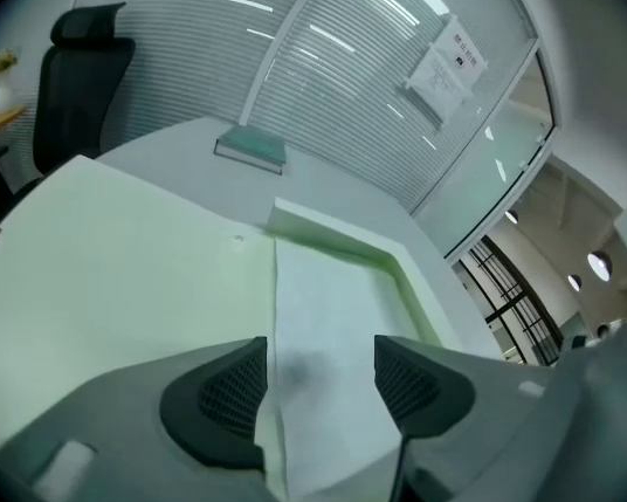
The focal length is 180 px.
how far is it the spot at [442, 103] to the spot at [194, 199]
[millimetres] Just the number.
1107
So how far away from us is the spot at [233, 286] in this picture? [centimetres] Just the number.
17.1
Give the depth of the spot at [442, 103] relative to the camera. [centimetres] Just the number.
59.4
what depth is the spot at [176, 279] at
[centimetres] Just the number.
14.2
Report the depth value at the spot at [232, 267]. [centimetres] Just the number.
18.5
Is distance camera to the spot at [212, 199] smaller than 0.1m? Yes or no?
no
